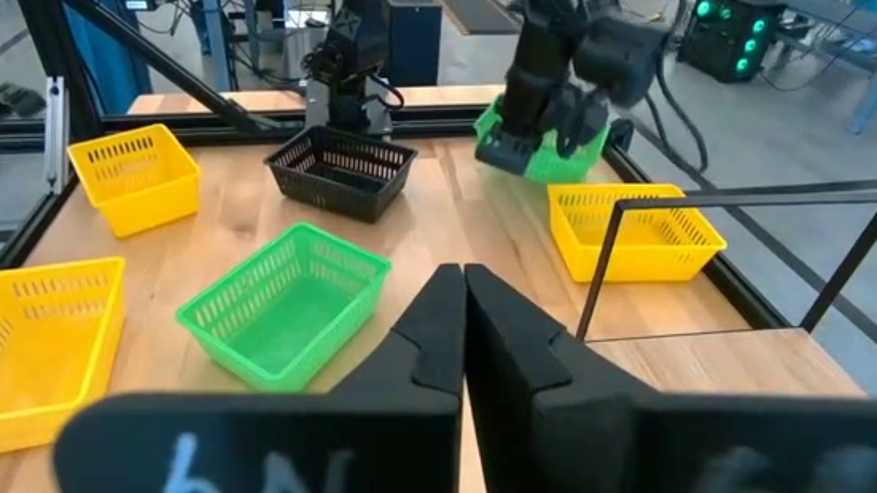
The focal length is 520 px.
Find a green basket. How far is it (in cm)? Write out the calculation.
Location: (274, 318)
Edge pixels: (248, 259), (340, 347)
Span in the image = sqrt((340 - 248)**2 + (347 - 259)**2) = 127 px
Real span ~ 11.6 cm
Depth = focal length * real span / span in the image = 520 * 11.6 / 127 = 47.5 cm
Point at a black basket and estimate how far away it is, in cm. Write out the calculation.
Location: (341, 166)
Edge pixels: (276, 153), (400, 188)
Span in the image = sqrt((400 - 276)**2 + (188 - 153)**2) = 129 px
Real span ~ 16.0 cm
Depth = focal length * real span / span in the image = 520 * 16.0 / 129 = 64.5 cm
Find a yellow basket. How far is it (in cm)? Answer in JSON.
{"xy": [16, 369], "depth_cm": 41.3}
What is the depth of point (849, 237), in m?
2.05
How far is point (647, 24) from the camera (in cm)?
43.6
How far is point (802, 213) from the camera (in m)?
2.17
